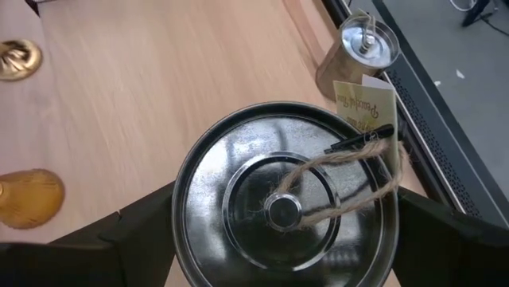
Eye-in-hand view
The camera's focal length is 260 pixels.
How far does the lid located at [286, 207] sit from the gripper fingertips? No need to be exact.
=> 1 inch
